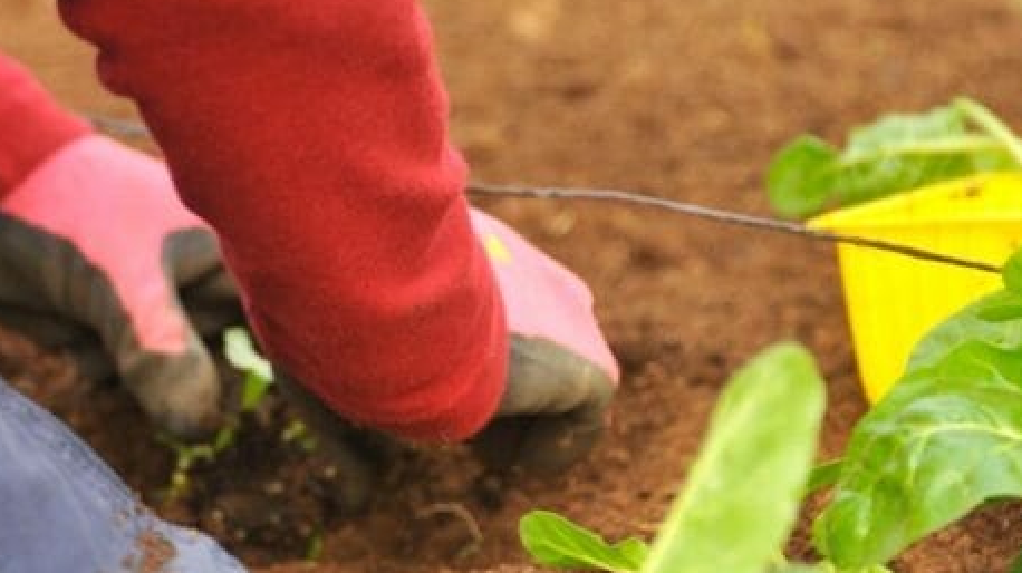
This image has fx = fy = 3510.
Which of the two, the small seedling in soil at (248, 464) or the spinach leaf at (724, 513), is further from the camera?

The small seedling in soil

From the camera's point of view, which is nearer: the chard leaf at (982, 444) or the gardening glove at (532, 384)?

The chard leaf

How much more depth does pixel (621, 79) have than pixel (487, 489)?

1.6 feet

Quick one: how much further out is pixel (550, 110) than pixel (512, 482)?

1.5 feet

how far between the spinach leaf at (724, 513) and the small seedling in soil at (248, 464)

2.2 feet

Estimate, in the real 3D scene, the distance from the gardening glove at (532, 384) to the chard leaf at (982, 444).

1.0 feet

